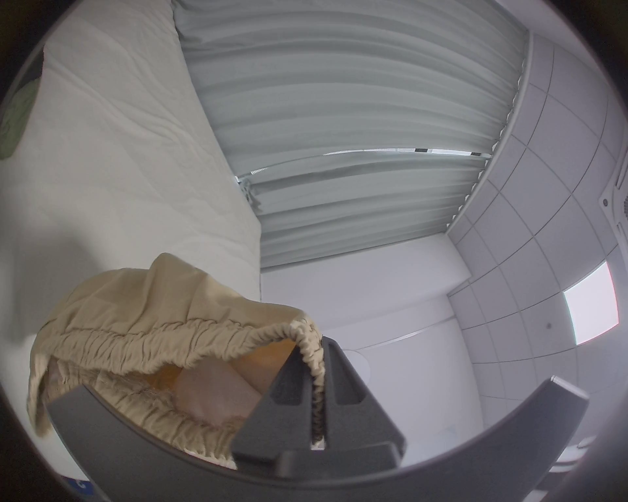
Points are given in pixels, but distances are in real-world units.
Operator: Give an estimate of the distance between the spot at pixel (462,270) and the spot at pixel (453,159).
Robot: 161cm
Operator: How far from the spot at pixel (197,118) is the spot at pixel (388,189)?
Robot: 151cm
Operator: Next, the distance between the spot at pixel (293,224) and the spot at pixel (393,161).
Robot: 108cm
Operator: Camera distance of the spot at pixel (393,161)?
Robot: 121cm
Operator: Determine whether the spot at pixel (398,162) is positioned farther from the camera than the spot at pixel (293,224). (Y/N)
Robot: N
